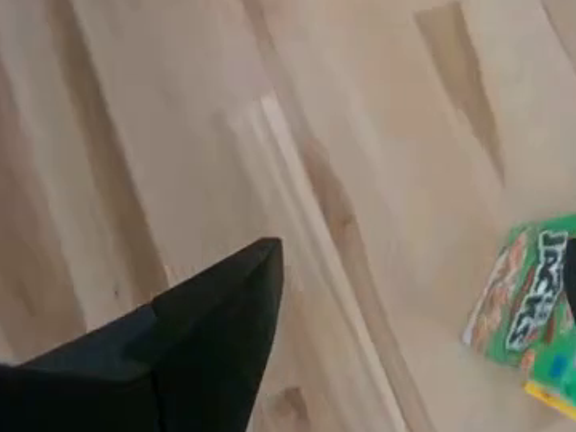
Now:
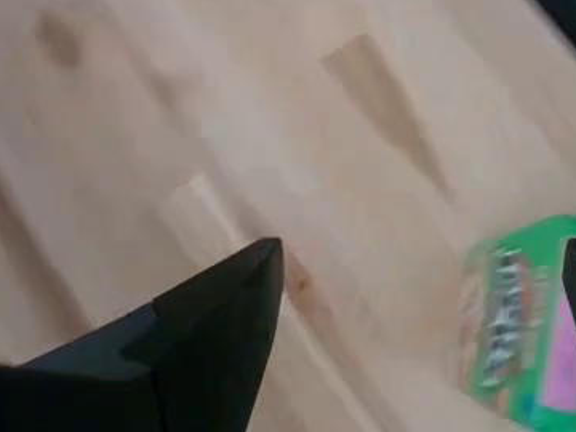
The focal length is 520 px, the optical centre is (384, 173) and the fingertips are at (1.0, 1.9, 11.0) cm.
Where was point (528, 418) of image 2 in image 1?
[557, 375]
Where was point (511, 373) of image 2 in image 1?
[541, 338]
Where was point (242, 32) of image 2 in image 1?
out of view
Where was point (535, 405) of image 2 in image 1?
[567, 364]
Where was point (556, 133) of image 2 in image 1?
out of view
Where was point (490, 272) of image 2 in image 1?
[529, 250]
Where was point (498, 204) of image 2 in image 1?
[546, 190]
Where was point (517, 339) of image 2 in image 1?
[551, 309]
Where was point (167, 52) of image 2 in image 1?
out of view
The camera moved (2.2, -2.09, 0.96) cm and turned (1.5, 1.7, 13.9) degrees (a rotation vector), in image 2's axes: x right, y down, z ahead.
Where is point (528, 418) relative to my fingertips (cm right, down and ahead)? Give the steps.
In image 1: (557, 375)
Lens distortion: small
Without the rotation = (557, 375) rotated by (-1.5, -1.7, -13.9) degrees = (587, 343)
Parallax in y = 343 - 418 = -75 px
Pixels from centre = 343 - 173 = 170 px
Depth = (focal length * move down - pixels from centre * move ahead) / parallax = (520 * (-2.09) - 170 * 0.96) / (-75) = (-1086.8 - 163.2) / (-75) = -1250 / (-75) = 16.7 cm
Right of the camera = (x - centre x) * depth / focal length = (528 - 384) * 16.7 / 520 = 4.6 cm
Down from the camera = (y - centre y) * depth / focal length = (418 - 173) * 16.7 / 520 = 7.9 cm
Offset = (right, down, depth) - fingertips = (4.6, 7.9, 16.7) - (1.0, 1.9, 11.0) = (3.6, 6.0, 5.7) cm
Between the fingers? no
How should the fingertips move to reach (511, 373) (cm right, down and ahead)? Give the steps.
In image 1: (541, 338)
Lens distortion: small
Without the rotation = (541, 338) rotated by (-1.5, -1.7, -13.9) degrees = (562, 311)
Parallax in y = 311 - 373 = -62 px
Pixels from centre = 311 - 173 = 138 px
Depth = (focal length * move down - pixels from centre * move ahead) / parallax = (520 * (-2.09) - 138 * 0.96) / (-62) = (-1086.8 - 132.48) / (-62) = -1219.28 / (-62) = 19.7 cm
Right of the camera = (x - centre x) * depth / focal length = (511 - 384) * 19.7 / 520 = 4.8 cm
Down from the camera = (y - centre y) * depth / focal length = (373 - 173) * 19.7 / 520 = 7.6 cm
Offset = (right, down, depth) - fingertips = (4.8, 7.6, 19.7) - (1.0, 1.9, 11.0) = (3.8, 5.7, 8.7) cm
Between the fingers? no
